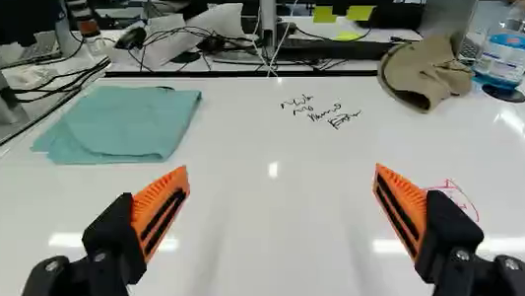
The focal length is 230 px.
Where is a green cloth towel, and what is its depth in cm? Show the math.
Location: (118, 123)
Opposite edges: (53, 126), (190, 123)
Apparent size = sqrt((190 - 53)^2 + (126 - 123)^2) = 137 px
Actual size ≈ 25.8 cm
Distance from the camera = focal length * actual size / apparent size = 230 * 25.8 / 137 = 43.3 cm
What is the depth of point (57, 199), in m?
0.319
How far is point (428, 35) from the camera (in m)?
0.814
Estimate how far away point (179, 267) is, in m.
0.254
